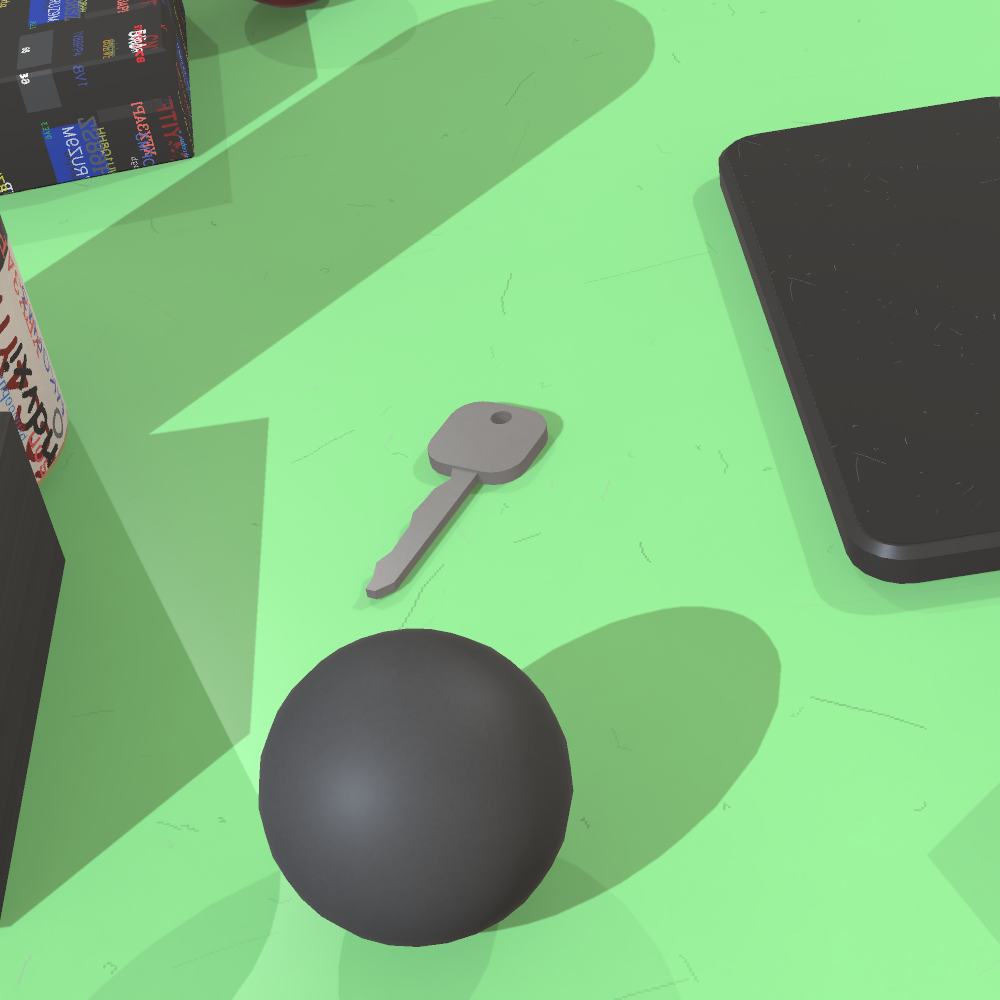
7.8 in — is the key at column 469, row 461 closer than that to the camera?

No.

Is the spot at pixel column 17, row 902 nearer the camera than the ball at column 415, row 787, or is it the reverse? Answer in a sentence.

Looking at the spot at pixel column 17, row 902 and the ball at column 415, row 787, what sits nearer the lens is the ball at column 415, row 787.

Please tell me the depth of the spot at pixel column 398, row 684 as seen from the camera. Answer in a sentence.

The distance from the camera to the spot at pixel column 398, row 684 comes out to 9.8 in.

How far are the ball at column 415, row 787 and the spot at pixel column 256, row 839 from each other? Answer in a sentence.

The segment joining the ball at column 415, row 787 and the spot at pixel column 256, row 839 has a length of 2.2 in.

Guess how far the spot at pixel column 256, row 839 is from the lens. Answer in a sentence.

The depth of the spot at pixel column 256, row 839 is 11.4 in.

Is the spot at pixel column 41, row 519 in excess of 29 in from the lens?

No.

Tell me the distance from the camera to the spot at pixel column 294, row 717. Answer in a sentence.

The z-distance from the camera to the spot at pixel column 294, row 717 is 10.0 in.

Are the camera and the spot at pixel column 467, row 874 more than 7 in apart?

Yes.

